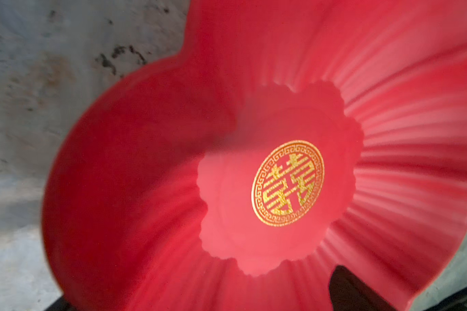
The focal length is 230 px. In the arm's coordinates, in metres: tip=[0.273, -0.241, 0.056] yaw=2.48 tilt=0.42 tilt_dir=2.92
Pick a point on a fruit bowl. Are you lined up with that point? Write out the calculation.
Fruit bowl: pixel (286, 23)
Going straight down, the gripper lands at: (192, 215)
Offset right in the picture ~ 0.049 m
Offset up in the picture ~ 0.095 m
Picture right, in the arm's axes = (cos(yaw), sin(yaw)) = (cos(2.48), sin(2.48)) = (-0.789, 0.614)
Picture up, in the arm's axes = (-sin(yaw), cos(yaw)) = (-0.614, -0.789)
Move = offset right * picture right + offset up * picture up = 0.049 * (-0.789, 0.614) + 0.095 * (-0.614, -0.789) = (-0.097, -0.045) m
Goal = tip + move = (0.273, -0.241) + (-0.097, -0.045) = (0.176, -0.286) m
Length of the move = sqrt((-0.097)**2 + (-0.045)**2) = 0.107 m
Lined up (within 0.02 m)? 0.107 >= 0.02, so no
